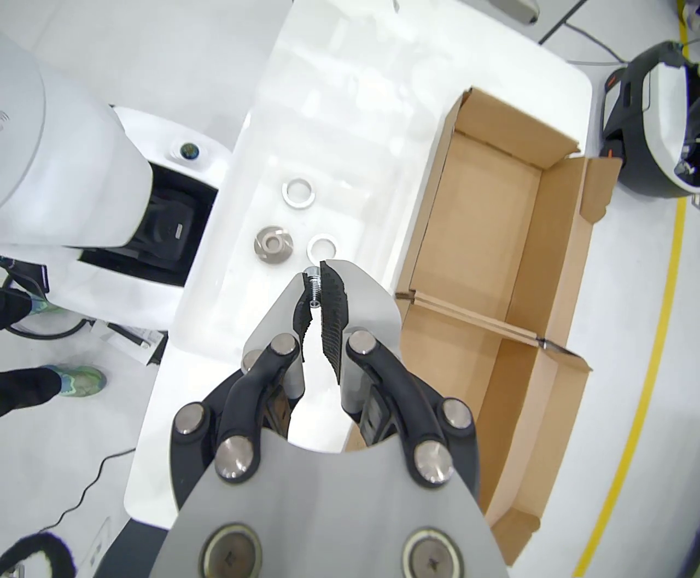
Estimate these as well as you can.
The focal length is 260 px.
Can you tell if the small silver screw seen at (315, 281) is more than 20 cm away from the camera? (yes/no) No.
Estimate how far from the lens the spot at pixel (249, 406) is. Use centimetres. ~6.8 cm.
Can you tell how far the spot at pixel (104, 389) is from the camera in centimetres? ~95.0 cm.
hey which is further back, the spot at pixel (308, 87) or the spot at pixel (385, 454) The spot at pixel (308, 87).
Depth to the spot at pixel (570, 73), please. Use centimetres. ~47.3 cm.
